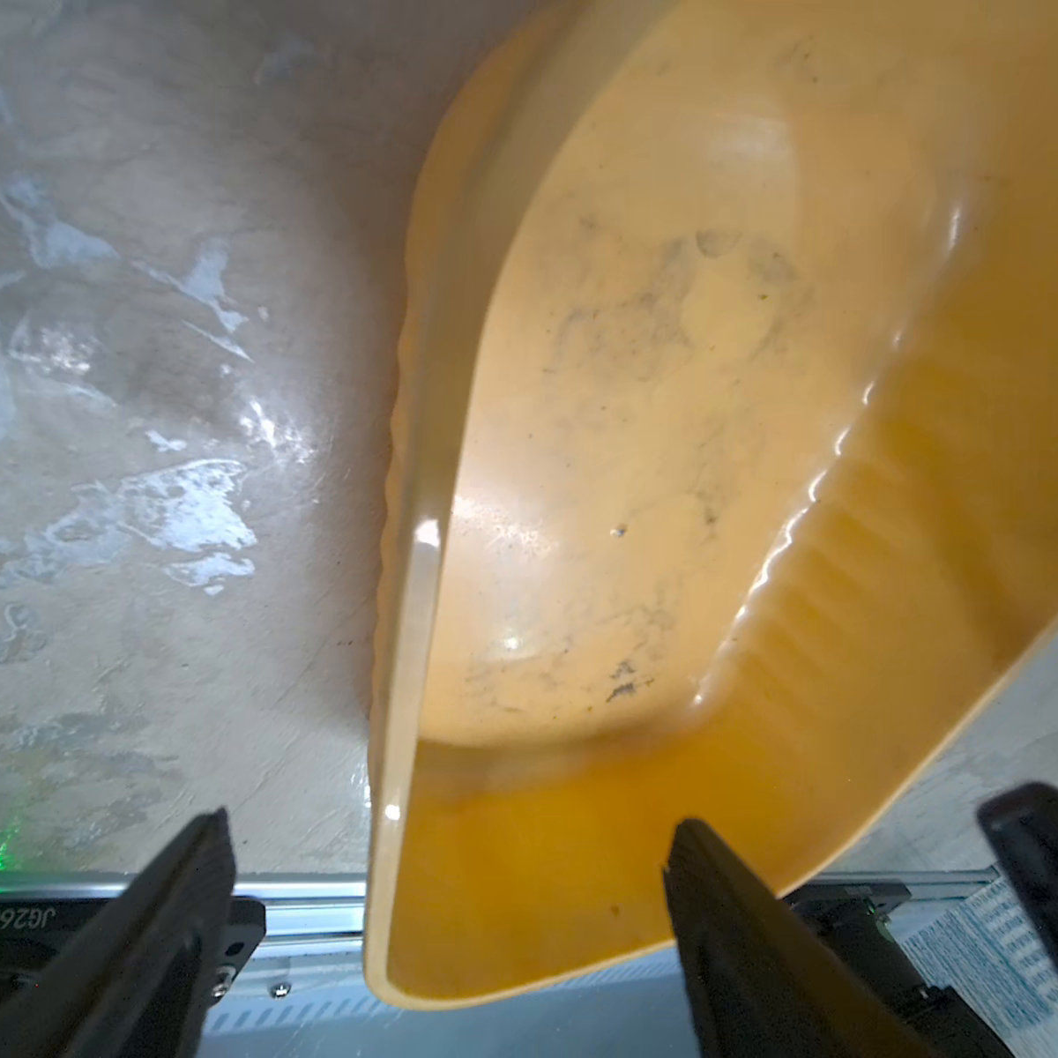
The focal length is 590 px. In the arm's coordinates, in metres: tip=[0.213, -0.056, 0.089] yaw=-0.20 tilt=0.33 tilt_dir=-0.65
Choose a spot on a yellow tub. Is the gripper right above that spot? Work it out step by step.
Yellow tub: at (862, 284)
Spot straight below the gripper: (377, 548)
Offset right in the image ≈ 0.125 m
Offset up in the image ≈ 0.057 m
Image right, in the arm's axes = (cos(yaw), sin(yaw)) = (cos(-0.20), sin(-0.20)) = (0.980, -0.199)
Image up, in the arm's axes = (-sin(yaw), cos(yaw)) = (0.199, 0.980)
Move = offset right × image right + offset up × image up = 0.125 × (0.980, -0.199) + 0.057 × (0.199, 0.980) = (0.134, 0.031) m
Goal = tip + move = (0.213, -0.056) + (0.134, 0.031) = (0.347, -0.025) m
Length of the move = √(0.134² + 0.031²) = 0.138 m
Lined up (within 0.02 m)? 0.138 ≥ 0.02, so no
